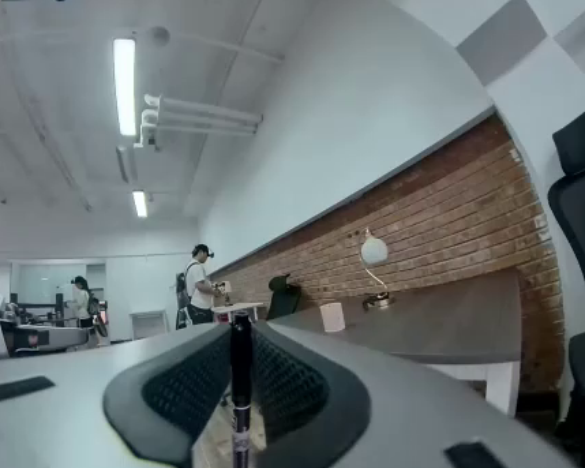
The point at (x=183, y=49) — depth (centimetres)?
145.2 centimetres
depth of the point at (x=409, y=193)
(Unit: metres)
1.205 metres
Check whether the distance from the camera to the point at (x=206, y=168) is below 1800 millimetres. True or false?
False
